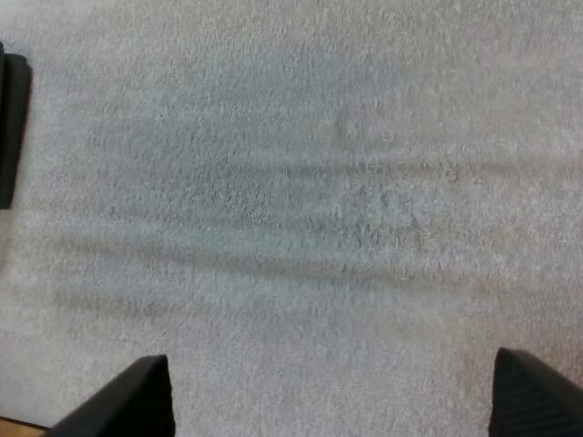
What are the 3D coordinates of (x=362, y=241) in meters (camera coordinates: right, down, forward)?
(0.043, 0.010, 0.369)

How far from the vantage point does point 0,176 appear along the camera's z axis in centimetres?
52.4

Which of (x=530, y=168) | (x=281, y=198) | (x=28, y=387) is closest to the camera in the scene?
(x=530, y=168)

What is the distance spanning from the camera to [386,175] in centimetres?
36.9

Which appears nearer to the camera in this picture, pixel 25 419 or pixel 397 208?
pixel 397 208

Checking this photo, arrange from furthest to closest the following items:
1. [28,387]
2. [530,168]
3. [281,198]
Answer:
1. [28,387]
2. [281,198]
3. [530,168]

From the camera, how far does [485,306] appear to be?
329mm

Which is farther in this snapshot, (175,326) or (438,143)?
(175,326)

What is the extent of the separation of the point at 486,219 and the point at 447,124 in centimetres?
6.7

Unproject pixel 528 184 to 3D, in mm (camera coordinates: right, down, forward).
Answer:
(136, -25, 329)

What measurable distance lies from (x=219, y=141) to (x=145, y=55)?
11.9cm

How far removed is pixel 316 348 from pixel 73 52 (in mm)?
368

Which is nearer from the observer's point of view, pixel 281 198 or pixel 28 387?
pixel 281 198

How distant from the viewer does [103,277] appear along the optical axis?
18.30 inches

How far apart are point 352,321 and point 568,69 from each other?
0.662 ft

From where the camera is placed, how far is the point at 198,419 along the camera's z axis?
40.3 cm

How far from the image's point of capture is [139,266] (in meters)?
0.450

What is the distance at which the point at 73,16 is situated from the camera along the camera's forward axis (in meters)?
0.537

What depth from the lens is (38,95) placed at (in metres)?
0.540

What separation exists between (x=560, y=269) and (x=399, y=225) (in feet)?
0.317

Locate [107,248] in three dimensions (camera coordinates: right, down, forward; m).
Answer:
(-0.160, 0.018, 0.468)

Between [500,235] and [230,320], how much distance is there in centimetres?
19.6

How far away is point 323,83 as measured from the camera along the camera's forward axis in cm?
40.2
